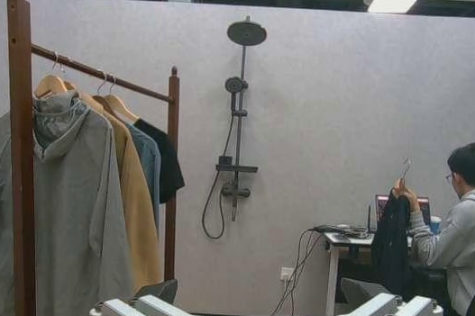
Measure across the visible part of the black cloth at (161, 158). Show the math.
Actual size ~ 25.5 cm
Opposite edges: (150, 124), (174, 194)
Apparent size = sqrt((174 - 150)**2 + (194 - 124)**2) = 74 px
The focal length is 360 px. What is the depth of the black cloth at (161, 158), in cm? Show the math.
Distance from the camera = focal length * actual size / apparent size = 360 * 25.5 / 74 = 124.1 cm
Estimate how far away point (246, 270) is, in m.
2.539
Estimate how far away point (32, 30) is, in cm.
240.1
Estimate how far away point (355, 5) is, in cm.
509.5
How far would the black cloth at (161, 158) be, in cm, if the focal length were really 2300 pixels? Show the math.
Distance from the camera = focal length * actual size / apparent size = 2300 * 25.5 / 74 = 792.6 cm
